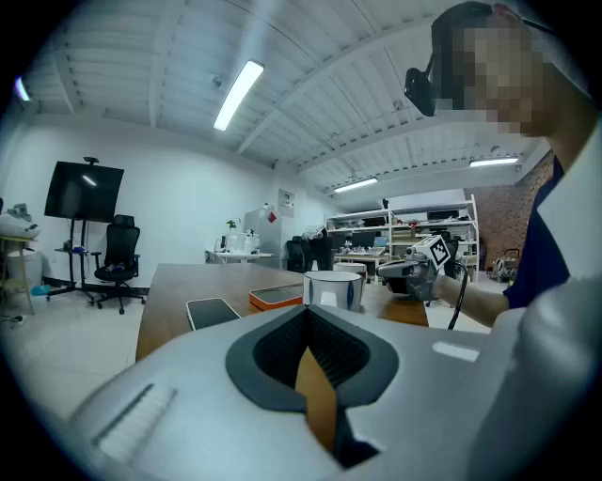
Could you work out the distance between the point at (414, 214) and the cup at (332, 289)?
4.47 m.
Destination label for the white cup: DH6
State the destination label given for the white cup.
The destination label for the white cup is DH6.
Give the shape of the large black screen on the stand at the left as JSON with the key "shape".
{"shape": "rectangular"}
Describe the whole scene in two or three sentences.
A fisheye view shows a bright workshop or office with a white ribbed ceiling and long strip lights. A wooden table in front holds a white cup and some flat rectangular items, and a person on the right reaches toward it with a gripper-like device bearing a black-and-white marker. Behind are a screen on a stand, an office chair, white shelves and a brick wall.
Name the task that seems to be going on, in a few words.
Handling tabletop objects with grippers
